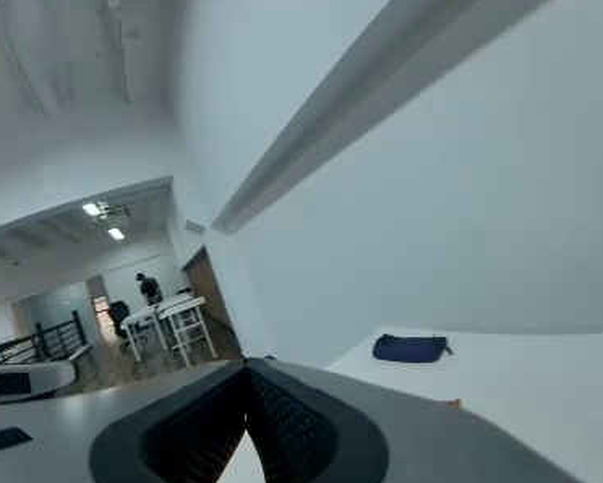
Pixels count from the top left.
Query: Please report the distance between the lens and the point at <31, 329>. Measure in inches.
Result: 116.7 inches
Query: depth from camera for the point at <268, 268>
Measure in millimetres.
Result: 1824 millimetres
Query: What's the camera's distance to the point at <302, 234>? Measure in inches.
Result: 52.3 inches
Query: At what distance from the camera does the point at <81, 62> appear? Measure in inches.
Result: 54.9 inches
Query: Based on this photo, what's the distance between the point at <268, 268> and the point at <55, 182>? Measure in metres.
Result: 2.202 metres
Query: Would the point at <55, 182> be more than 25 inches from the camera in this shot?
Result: Yes
